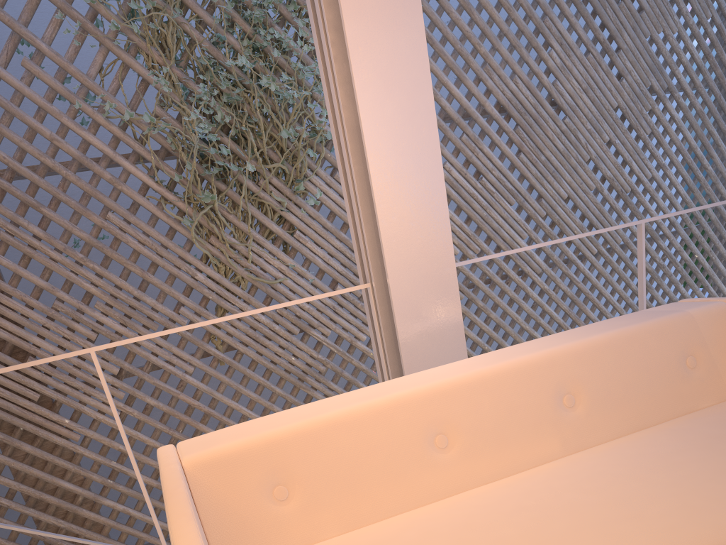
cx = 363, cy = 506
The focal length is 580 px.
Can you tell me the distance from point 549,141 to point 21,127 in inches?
112

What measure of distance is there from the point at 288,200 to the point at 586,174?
174 cm

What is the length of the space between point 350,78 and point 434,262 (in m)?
0.36

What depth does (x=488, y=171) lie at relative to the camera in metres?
2.89

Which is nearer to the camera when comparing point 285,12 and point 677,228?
point 285,12

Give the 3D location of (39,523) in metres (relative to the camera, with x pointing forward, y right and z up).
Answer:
(2.46, -1.36, -0.07)

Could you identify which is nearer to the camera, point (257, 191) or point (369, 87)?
point (369, 87)

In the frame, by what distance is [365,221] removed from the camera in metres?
1.16

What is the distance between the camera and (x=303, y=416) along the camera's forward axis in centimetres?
81

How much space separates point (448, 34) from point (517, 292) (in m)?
1.21

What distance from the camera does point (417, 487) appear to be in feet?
2.69

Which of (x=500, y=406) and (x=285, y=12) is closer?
(x=500, y=406)

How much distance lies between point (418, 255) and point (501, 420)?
1.55 ft

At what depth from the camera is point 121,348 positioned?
3696 mm

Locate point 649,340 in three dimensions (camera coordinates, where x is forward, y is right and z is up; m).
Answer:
(0.93, 0.46, 0.27)

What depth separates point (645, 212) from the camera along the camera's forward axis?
3499mm

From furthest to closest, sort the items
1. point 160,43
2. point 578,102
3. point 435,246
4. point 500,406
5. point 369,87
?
point 578,102, point 160,43, point 435,246, point 369,87, point 500,406

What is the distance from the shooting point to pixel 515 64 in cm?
281

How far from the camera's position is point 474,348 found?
3.20 metres

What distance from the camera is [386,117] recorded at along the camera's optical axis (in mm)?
1046

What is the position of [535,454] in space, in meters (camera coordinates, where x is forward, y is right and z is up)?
(0.87, 0.26, 0.08)

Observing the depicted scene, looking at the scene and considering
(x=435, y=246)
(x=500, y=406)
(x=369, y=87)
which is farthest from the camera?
(x=435, y=246)

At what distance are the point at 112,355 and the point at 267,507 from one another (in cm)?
193
